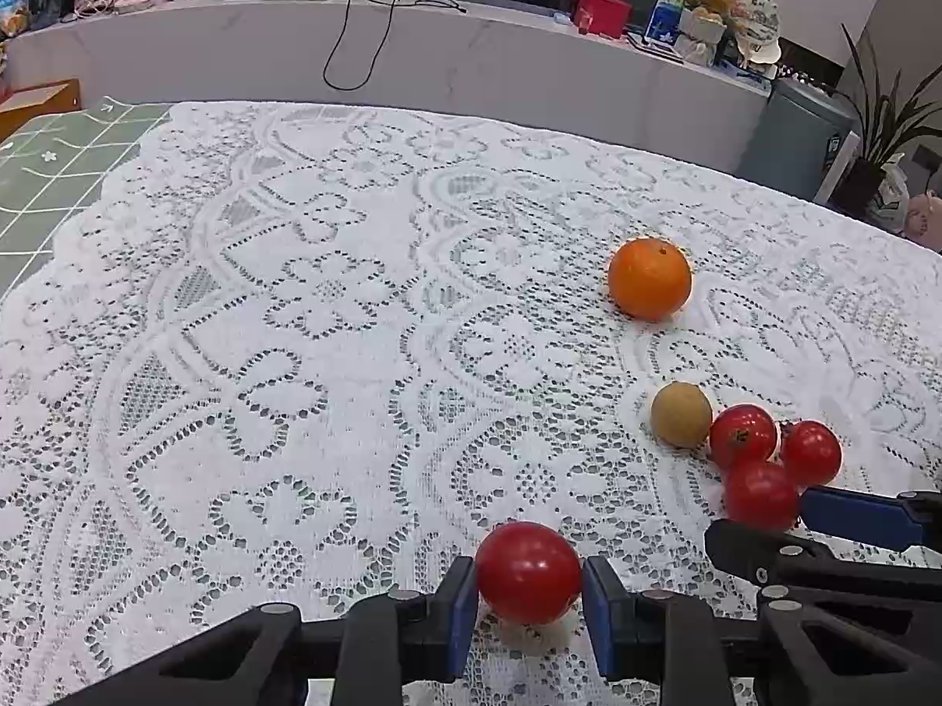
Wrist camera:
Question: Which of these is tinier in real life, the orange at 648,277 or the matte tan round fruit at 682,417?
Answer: matte tan round fruit

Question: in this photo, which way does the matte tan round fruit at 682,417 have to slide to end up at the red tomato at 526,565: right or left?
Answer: left

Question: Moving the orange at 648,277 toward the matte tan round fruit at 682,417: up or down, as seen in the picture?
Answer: down

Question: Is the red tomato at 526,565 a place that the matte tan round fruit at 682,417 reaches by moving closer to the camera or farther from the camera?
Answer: closer

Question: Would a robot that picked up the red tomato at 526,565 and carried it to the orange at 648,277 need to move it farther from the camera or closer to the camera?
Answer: farther

